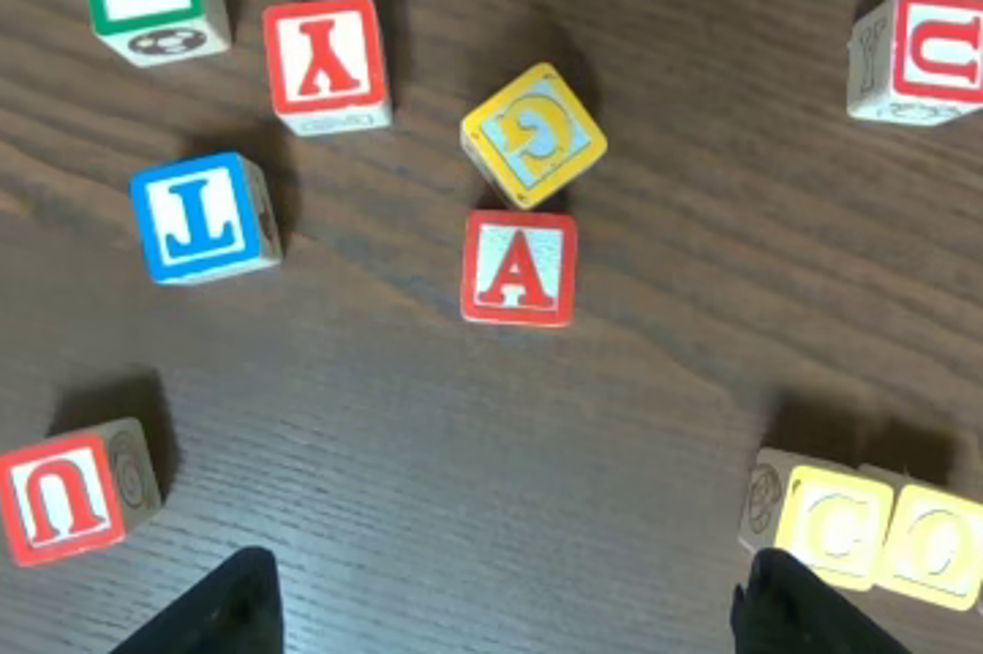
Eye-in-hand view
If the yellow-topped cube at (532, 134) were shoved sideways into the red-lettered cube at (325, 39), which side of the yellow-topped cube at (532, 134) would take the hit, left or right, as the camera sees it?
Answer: left
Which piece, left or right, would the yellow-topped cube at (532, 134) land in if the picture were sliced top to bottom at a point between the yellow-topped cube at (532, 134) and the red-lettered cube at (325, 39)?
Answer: right
